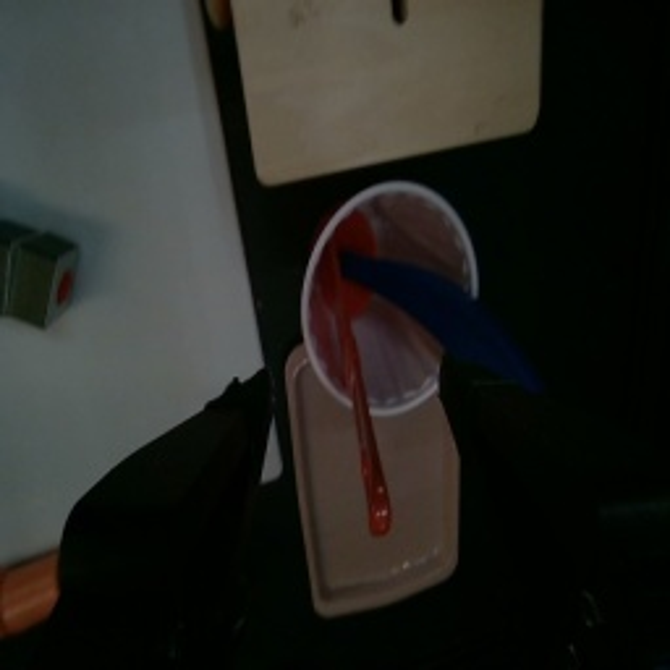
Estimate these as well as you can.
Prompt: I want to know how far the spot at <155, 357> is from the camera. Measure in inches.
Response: 11.9

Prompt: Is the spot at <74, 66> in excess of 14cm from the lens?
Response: yes

